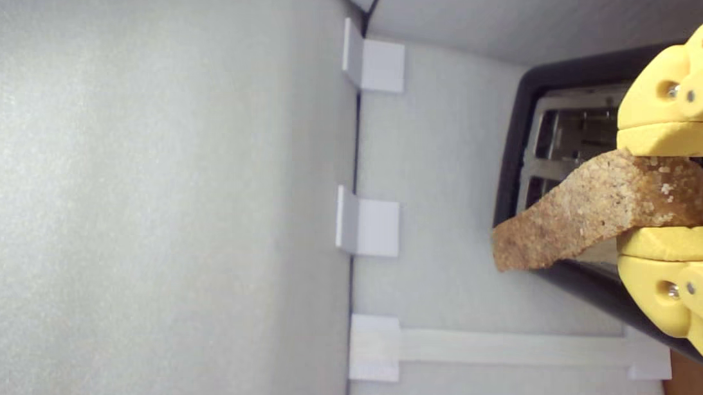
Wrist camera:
### Do you have the toaster in sight? True or false?
True

